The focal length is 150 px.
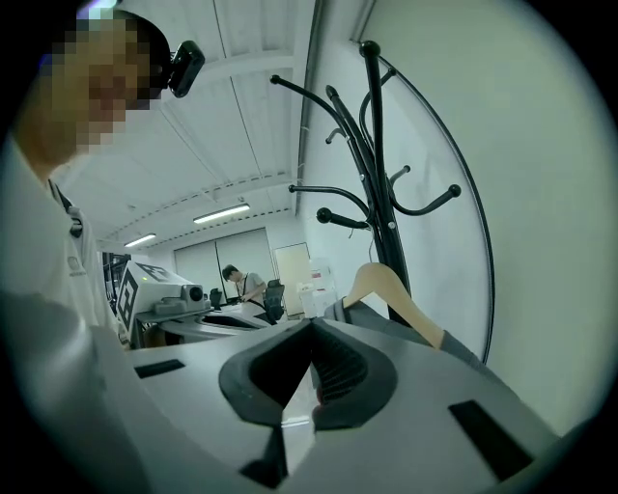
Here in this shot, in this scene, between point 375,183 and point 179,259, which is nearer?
point 375,183

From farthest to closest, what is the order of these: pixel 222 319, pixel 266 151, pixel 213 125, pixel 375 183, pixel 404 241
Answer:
pixel 266 151 → pixel 213 125 → pixel 404 241 → pixel 375 183 → pixel 222 319

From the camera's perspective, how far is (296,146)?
1.636m

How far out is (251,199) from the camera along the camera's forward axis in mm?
3120

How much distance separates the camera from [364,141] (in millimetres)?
243

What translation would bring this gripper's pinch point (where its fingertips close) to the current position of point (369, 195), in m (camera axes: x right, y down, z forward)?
(0.112, -0.144, 0.136)

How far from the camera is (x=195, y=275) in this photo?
3.910 meters

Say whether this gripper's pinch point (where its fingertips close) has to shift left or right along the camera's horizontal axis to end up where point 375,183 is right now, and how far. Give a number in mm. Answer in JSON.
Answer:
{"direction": "right", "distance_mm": 122}

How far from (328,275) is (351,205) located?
116.0cm

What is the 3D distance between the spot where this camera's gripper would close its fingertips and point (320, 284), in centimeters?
183.5

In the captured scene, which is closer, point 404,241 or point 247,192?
point 404,241

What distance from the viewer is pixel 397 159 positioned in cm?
46.4

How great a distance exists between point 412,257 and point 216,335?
633 mm

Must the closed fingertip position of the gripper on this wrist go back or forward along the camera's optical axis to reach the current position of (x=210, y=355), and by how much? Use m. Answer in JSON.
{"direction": "back", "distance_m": 0.059}

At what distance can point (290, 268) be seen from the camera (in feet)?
12.237

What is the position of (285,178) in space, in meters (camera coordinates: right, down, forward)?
(-0.460, -1.247, 2.530)

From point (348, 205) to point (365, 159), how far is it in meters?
0.764

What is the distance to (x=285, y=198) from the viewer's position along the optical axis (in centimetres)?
354.2

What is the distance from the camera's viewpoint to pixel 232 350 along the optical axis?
0.054 meters

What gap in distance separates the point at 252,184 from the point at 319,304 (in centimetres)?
231.1

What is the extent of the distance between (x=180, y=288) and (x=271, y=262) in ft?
14.033

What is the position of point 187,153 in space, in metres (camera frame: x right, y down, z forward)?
(-1.569, -1.190, 1.353)

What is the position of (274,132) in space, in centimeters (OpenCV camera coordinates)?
(-44.5, -142.8, 153.1)

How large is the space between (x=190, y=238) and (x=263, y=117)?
436.6 centimetres

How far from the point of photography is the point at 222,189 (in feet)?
7.821

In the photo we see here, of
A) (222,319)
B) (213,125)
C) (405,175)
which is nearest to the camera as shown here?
(222,319)

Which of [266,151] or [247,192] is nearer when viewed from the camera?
[266,151]
